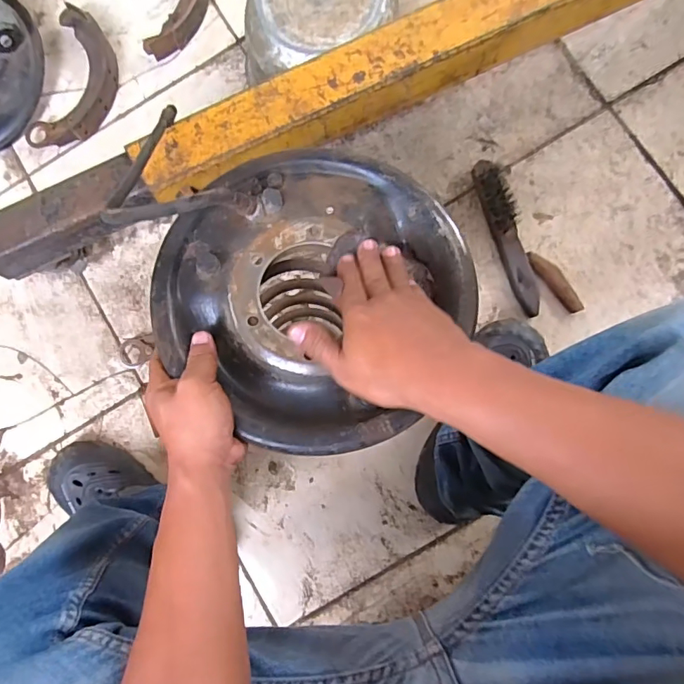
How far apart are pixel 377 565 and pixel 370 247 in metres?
0.46

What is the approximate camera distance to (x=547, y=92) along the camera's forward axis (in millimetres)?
779

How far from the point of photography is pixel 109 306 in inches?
28.33

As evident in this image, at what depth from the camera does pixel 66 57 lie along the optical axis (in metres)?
0.76

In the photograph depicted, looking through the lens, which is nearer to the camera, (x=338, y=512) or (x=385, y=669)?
(x=385, y=669)

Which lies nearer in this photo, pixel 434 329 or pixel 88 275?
pixel 434 329

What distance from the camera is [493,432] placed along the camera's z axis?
293 mm

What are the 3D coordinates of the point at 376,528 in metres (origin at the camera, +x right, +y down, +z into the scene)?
(0.045, 0.265, 0.678)

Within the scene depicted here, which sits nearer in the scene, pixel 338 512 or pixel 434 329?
pixel 434 329

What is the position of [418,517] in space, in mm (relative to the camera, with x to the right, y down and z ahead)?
(103, 247, 681)

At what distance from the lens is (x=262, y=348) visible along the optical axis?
40.4cm

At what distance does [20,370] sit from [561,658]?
0.76 meters

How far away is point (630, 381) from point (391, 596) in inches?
18.57

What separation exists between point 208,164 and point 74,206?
173 mm

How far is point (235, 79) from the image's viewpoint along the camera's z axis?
77.5 centimetres

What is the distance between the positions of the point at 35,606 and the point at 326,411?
0.26 metres

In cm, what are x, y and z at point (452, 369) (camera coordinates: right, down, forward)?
(6.5, 1.8, 30.4)

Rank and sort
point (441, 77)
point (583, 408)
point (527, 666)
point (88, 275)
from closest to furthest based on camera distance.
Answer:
1. point (583, 408)
2. point (527, 666)
3. point (441, 77)
4. point (88, 275)

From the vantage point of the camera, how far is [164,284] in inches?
15.96

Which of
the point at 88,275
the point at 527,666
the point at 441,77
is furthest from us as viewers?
the point at 88,275

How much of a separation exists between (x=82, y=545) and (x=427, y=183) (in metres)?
0.65

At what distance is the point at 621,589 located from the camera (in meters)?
0.31

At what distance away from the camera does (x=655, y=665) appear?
0.30 metres
